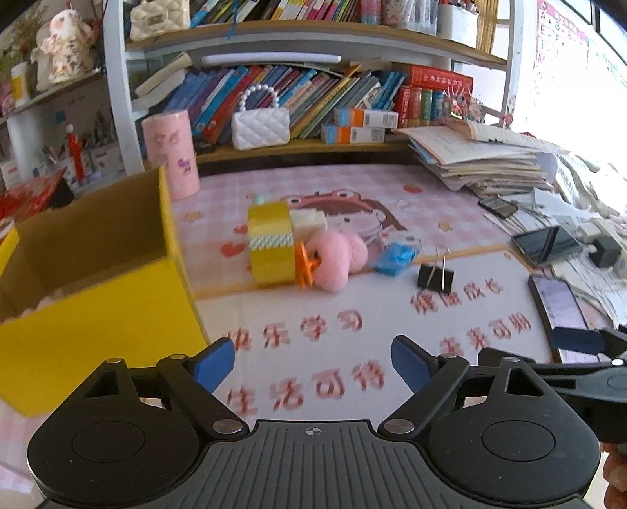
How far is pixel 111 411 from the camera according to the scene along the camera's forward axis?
2.21 inches

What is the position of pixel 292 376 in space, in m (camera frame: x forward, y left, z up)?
(0.235, 0.019, -0.090)

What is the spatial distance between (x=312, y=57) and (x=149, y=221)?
1.616 ft

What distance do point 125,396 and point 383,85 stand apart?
0.763m

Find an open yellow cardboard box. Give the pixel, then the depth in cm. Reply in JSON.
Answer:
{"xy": [90, 298], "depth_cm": 14.7}

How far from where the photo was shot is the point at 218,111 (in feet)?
1.846

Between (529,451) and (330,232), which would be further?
(330,232)

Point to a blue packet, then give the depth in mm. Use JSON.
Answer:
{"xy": [395, 257], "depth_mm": 326}

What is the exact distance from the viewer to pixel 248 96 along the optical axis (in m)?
0.539

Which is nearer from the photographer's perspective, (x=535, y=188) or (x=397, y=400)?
(x=397, y=400)

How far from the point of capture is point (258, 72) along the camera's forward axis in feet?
1.749

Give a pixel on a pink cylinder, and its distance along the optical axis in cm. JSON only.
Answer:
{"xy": [170, 154], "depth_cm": 42.9}

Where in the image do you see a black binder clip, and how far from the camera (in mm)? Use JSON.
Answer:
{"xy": [435, 277], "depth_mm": 314}

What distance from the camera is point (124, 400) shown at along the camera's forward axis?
6.2 cm

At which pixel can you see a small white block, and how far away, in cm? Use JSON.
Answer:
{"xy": [309, 223], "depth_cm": 32.5}

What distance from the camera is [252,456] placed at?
0.050m

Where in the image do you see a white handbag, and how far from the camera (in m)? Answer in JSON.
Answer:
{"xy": [261, 127], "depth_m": 0.556}

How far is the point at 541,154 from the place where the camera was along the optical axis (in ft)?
1.486

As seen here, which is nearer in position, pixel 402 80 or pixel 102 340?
pixel 102 340

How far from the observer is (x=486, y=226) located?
434mm

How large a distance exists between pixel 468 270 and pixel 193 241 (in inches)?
14.75

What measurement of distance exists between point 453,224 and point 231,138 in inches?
18.54

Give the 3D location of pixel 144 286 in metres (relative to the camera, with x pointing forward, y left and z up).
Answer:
(0.166, 0.110, -0.010)
